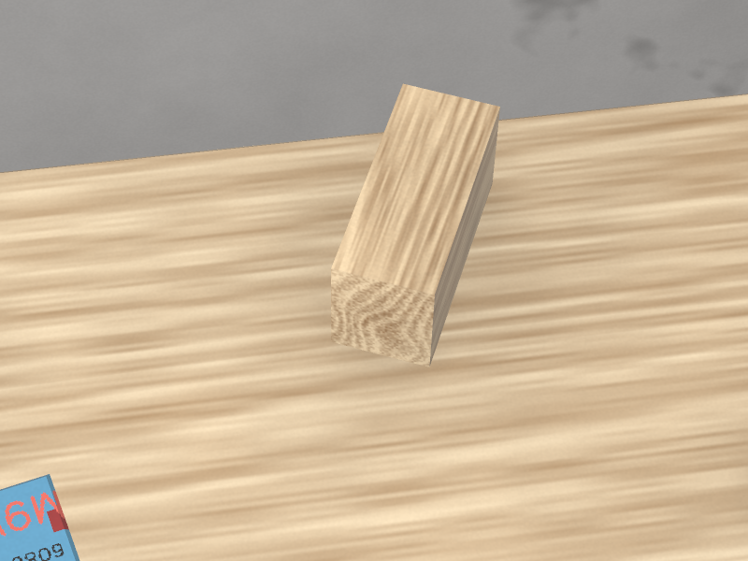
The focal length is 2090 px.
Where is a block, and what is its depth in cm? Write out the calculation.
Pixel: (413, 225)
Opposite edges: (369, 350), (455, 96)
Apparent span = √((455 - 369)² + (350 - 96)²) = 268 px
Real span ≈ 6.3 cm
Distance from the camera = focal length · real span / apparent span = 2090 · 6.3 / 268 = 49.1 cm
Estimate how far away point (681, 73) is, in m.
0.60
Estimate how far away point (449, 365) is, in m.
0.48
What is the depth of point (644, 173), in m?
0.51
